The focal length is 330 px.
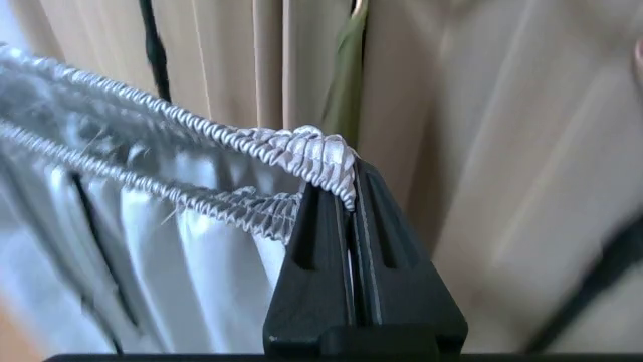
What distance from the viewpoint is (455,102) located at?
464 mm

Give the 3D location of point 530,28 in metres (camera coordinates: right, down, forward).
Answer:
(0.248, -0.181, 0.371)

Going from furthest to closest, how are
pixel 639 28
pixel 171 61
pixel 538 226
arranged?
pixel 171 61 > pixel 538 226 > pixel 639 28

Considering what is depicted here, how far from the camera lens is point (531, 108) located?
1.353 feet

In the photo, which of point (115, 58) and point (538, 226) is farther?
point (115, 58)

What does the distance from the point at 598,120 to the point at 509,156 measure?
0.358 feet

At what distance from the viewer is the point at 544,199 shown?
0.458 metres

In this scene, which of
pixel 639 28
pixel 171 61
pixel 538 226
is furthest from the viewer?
pixel 171 61

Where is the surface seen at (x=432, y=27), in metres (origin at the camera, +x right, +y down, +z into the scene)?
(0.150, -0.206, 0.423)

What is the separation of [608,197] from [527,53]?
226mm

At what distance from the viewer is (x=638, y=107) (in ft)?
1.174

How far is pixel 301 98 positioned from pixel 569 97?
1.279 feet

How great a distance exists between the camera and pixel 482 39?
0.404m

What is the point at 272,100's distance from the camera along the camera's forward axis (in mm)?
631

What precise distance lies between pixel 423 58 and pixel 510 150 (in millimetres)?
179

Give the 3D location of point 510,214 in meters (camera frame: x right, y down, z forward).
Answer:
(0.299, 0.049, 0.501)

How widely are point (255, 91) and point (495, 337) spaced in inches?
28.42

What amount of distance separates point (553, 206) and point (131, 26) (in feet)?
2.740

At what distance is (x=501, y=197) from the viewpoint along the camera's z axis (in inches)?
19.66

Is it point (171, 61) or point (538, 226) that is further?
point (171, 61)

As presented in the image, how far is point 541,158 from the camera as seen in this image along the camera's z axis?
1.424ft

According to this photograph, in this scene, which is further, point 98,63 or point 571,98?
point 98,63

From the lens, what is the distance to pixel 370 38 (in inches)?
18.68
